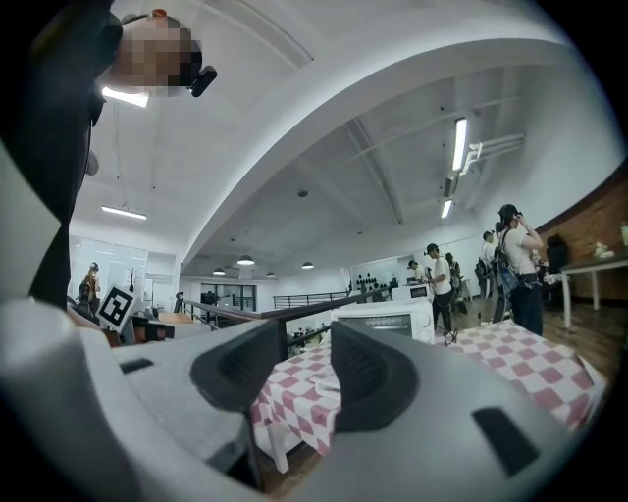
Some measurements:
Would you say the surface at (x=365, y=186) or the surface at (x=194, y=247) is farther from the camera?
The surface at (x=365, y=186)
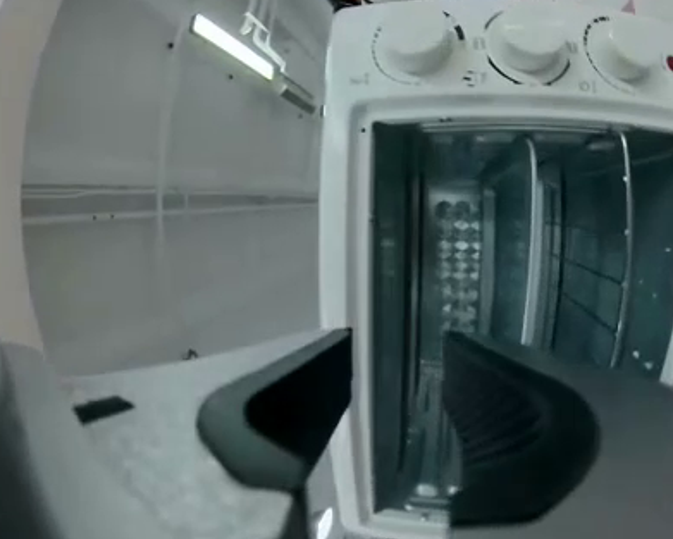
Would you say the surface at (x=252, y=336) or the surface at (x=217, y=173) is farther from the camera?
The surface at (x=252, y=336)
